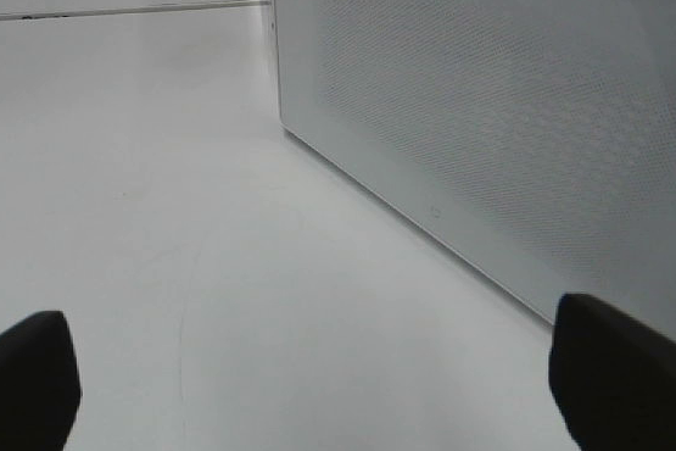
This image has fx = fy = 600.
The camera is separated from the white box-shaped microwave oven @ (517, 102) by 309 mm.
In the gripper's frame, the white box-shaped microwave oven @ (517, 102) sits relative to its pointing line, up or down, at 20 mm up.
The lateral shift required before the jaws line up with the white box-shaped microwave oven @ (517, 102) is 106 mm to the right.
